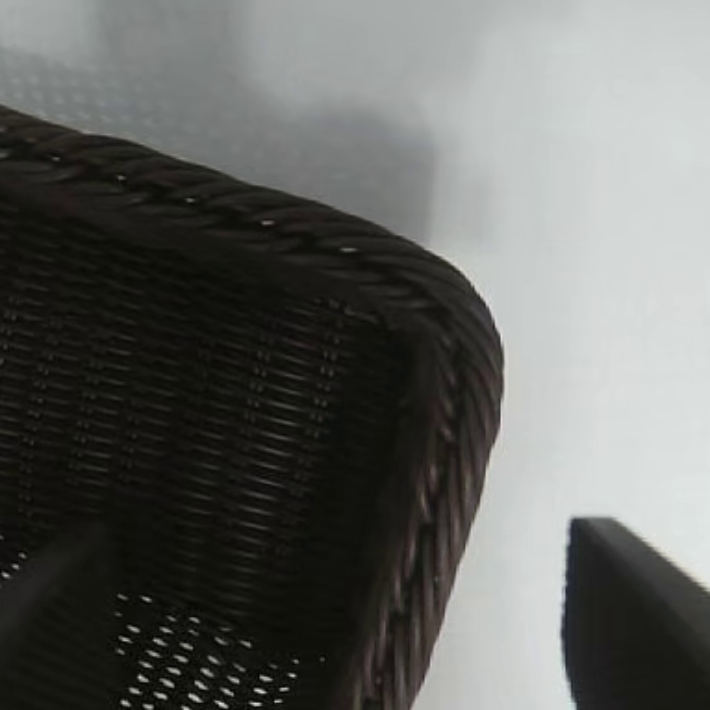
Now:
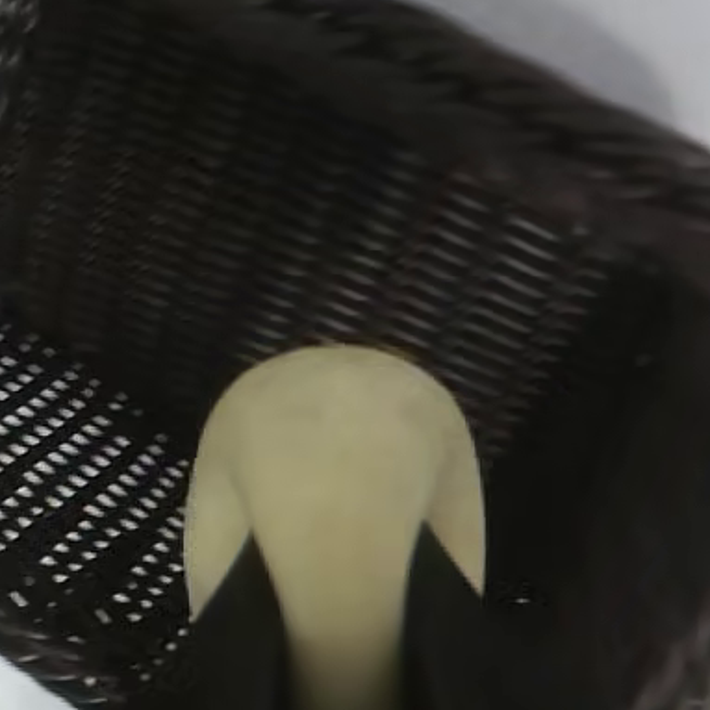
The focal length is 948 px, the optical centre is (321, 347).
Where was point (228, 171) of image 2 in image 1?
[51, 309]
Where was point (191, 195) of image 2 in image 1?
[23, 335]
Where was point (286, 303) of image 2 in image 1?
[112, 411]
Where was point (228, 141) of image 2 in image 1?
[48, 284]
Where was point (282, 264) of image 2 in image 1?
[106, 379]
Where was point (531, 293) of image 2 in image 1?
[311, 366]
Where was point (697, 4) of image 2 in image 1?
[392, 114]
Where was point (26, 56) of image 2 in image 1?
out of view
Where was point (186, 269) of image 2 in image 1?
[27, 399]
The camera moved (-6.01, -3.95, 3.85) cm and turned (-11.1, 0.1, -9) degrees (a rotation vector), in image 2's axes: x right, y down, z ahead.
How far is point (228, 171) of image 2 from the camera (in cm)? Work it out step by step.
Same point in image 1: (51, 309)
Lens distortion: small
Without the rotation = (51, 309) rotated by (11.1, -0.1, 9) degrees = (65, 78)
Disparity in x = 65 - 228 = -163 px
Pixels from centre = 65 - 321 = -256 px
Depth = (focal length * move right - pixels from centre * move ahead) / disparity = (948 * (-6.01) - (-256) * 3.85) / (-163) = (-5697.48 - (-985.6)) / (-163) = -4711.88 / (-163) = 28.9 cm
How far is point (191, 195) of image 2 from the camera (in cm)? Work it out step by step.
Same point in image 1: (23, 335)
Lens distortion: small
Without the rotation = (23, 335) rotated by (11.1, -0.1, 9) degrees = (34, 101)
Disparity in x = 34 - 191 = -157 px
Pixels from centre = 34 - 321 = -287 px
Depth = (focal length * move right - pixels from centre * move ahead) / disparity = (948 * (-6.01) - (-287) * 3.85) / (-157) = (-5697.48 - (-1104.95)) / (-157) = -4592.53 / (-157) = 29.3 cm
